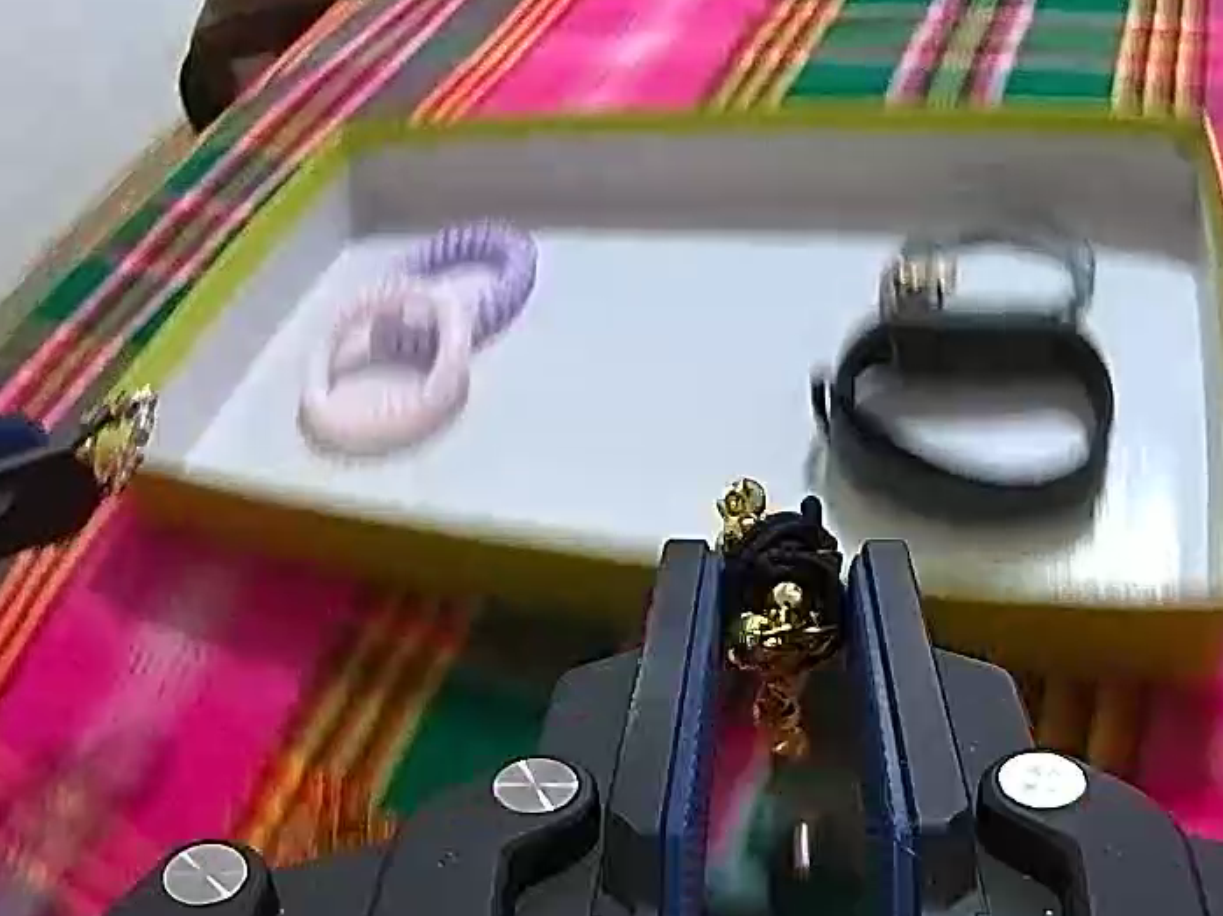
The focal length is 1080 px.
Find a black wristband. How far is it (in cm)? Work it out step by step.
Pixel: (961, 351)
Edges: (817, 417), (1113, 417)
Apparent size = 1113 - 817 = 296 px
Real size: about 6.7 cm
Depth = focal length * real size / apparent size = 1080 * 6.7 / 296 = 24.4 cm
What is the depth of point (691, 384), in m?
0.272
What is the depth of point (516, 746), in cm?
20.4
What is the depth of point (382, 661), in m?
0.224
